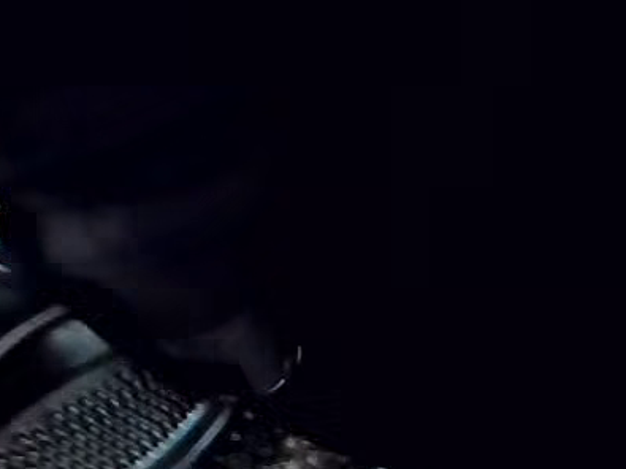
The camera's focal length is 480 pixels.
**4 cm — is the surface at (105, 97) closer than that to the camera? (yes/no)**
no

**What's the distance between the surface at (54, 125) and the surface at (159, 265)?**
2.4 cm

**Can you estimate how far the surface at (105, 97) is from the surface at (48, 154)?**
1.1 cm

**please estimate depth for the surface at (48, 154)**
6.2 cm

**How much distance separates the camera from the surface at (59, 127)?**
6.1 cm

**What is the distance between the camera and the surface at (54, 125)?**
6.1 cm

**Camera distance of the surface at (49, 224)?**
6.8 cm

